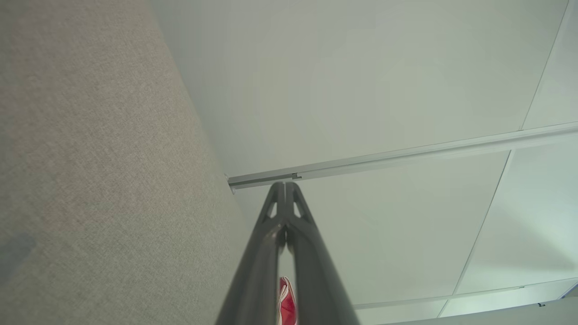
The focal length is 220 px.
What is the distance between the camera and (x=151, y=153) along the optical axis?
0.227 metres

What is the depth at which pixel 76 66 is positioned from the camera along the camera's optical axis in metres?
0.161

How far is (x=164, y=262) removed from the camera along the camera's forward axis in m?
0.221

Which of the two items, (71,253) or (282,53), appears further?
(282,53)

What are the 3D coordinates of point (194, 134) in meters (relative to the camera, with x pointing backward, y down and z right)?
(-0.321, -0.034, -0.134)

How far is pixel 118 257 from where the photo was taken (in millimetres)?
173

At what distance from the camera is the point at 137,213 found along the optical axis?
197 millimetres

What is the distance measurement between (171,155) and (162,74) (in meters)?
0.101

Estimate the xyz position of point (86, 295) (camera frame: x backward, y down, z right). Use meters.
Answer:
(-0.145, 0.094, -0.137)

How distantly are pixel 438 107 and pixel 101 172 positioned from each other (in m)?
0.637

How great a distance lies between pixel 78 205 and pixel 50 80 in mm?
86

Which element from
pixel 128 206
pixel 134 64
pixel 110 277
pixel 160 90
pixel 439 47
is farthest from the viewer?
pixel 439 47

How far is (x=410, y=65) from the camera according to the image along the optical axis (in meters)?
0.485

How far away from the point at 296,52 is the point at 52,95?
42.7 cm

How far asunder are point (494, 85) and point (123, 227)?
0.724 meters

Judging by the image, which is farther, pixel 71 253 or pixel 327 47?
pixel 327 47

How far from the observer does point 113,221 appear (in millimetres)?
173

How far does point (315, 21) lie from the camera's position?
17.44 inches

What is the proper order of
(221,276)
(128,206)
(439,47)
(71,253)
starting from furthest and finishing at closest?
(439,47)
(221,276)
(128,206)
(71,253)

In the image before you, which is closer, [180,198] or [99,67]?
[99,67]

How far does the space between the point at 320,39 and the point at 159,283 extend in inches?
19.14

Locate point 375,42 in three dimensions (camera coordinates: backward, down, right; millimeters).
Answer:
(-461, -243, 186)

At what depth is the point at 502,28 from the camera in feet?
1.390
